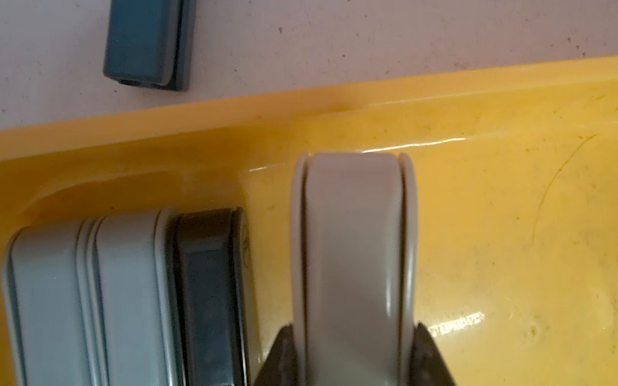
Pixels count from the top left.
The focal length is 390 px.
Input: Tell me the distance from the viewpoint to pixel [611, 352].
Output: 21.2 cm
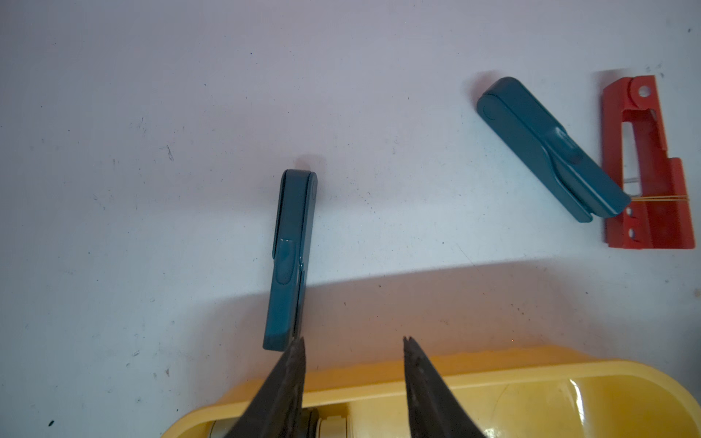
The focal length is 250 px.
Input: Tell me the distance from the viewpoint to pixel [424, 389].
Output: 6.8 cm
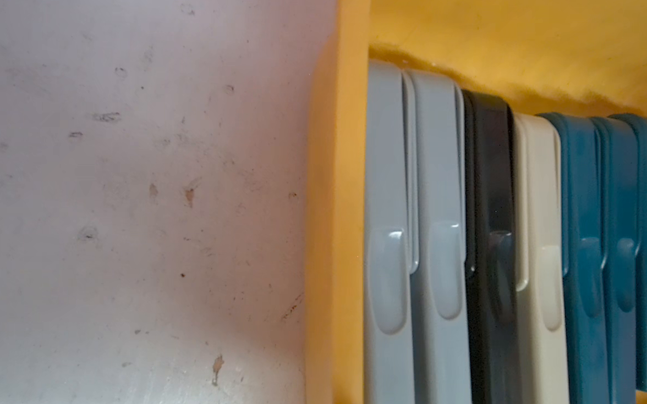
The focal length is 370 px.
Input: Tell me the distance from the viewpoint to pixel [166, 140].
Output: 13.8 cm
